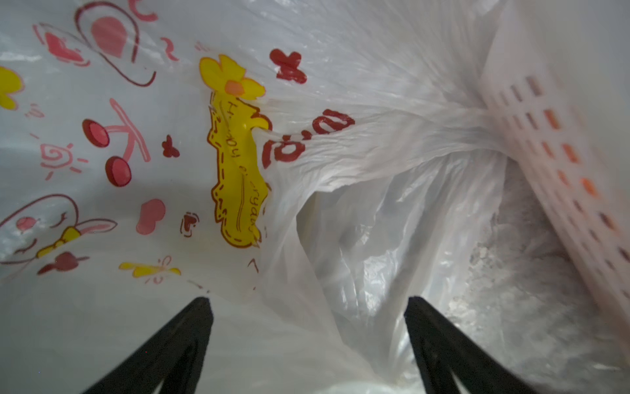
Between point (133, 133) and point (471, 145), the one lying at greater depth is point (133, 133).
Between point (179, 178) and point (163, 365), the lens is nearest to point (163, 365).
The 3D distance between point (141, 175) and point (471, 145) comes to 0.241 m.
Out of point (141, 175) and point (378, 293), closest to the camera is point (378, 293).
